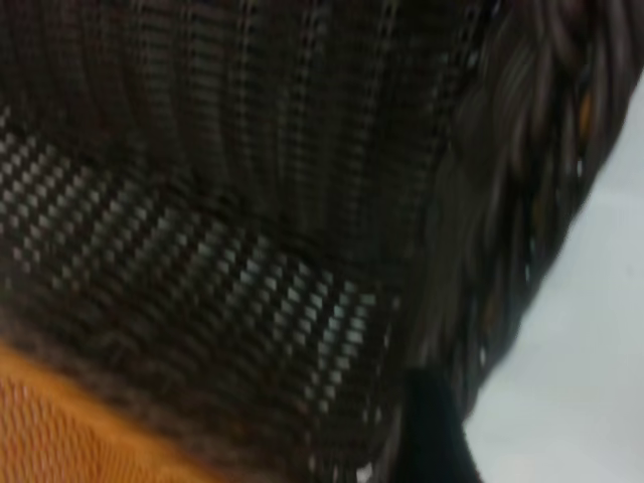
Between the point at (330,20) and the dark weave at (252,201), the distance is 3.2 inches.
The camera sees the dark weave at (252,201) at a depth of 9.8 inches.
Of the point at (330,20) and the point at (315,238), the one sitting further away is the point at (315,238).
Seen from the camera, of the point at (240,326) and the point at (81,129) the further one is the point at (81,129).
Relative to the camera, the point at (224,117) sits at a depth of 9.3 inches.
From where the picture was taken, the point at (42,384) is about 8.9 inches away.
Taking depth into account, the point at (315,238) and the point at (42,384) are 4.5 inches apart.
